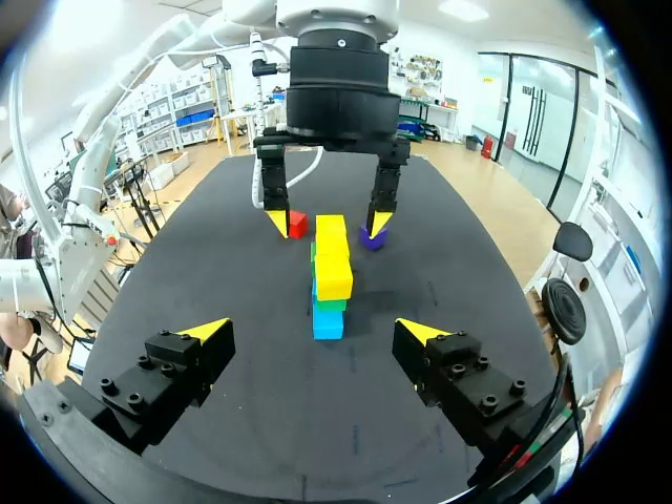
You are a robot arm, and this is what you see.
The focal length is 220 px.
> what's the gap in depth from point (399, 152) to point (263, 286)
About 0.109 metres
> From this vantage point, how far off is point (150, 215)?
About 1.186 metres
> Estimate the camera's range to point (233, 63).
About 2.849 metres
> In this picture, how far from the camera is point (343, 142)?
About 0.165 metres
